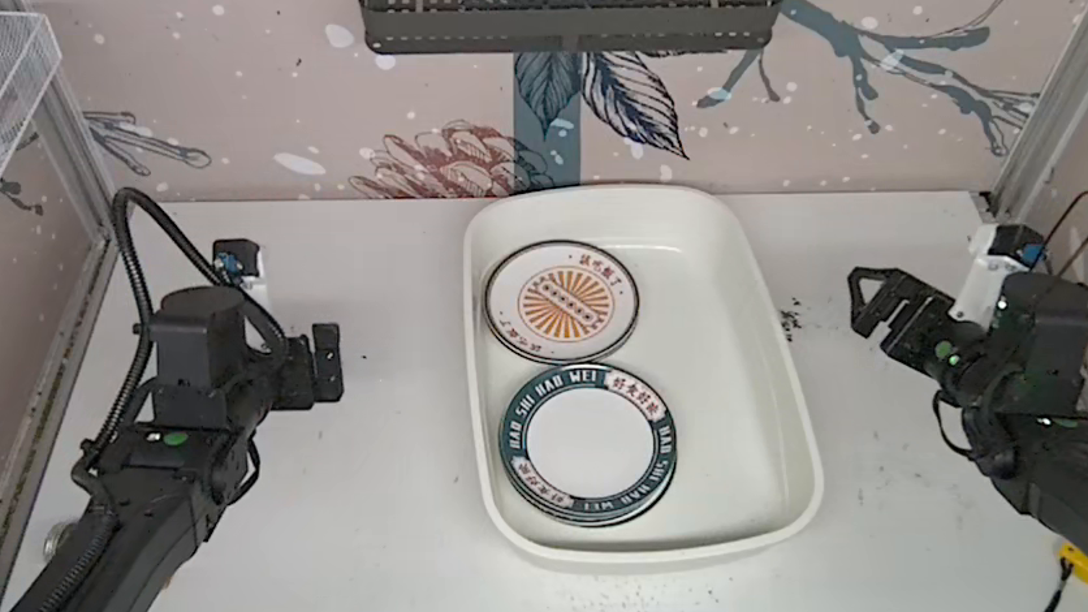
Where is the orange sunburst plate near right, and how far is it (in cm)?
(548, 300), 111.7 cm
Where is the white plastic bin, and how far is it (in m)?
(750, 479), 0.967 m
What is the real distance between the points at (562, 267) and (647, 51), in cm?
27.4
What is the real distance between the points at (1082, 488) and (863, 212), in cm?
68.1
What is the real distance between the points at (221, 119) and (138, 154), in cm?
13.0
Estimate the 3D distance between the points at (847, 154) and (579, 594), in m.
0.678
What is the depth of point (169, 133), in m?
1.191
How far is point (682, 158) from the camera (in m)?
1.235
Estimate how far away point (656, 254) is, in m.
1.186
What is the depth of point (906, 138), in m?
1.206
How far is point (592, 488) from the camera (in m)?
0.941
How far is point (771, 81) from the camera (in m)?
1.147
